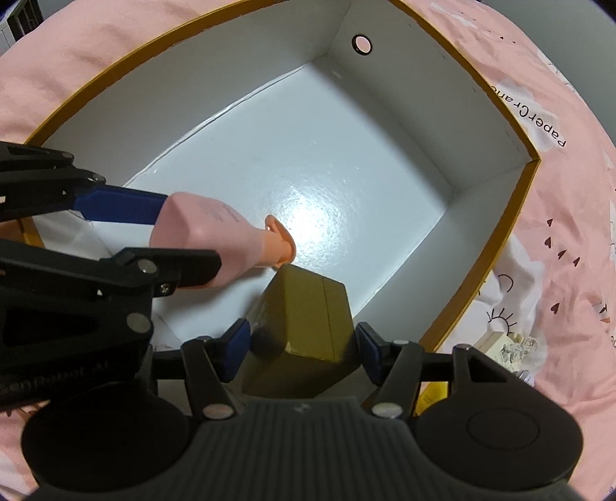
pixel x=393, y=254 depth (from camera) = 0.25 m.
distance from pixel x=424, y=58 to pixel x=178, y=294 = 0.28 m.
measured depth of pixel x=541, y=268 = 0.24 m.
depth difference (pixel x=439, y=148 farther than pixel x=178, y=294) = 0.05 m.
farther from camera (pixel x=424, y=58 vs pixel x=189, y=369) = Pixel x=424, y=58.
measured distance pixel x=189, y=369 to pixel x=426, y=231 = 0.24 m.
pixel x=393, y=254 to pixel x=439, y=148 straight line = 0.12 m.
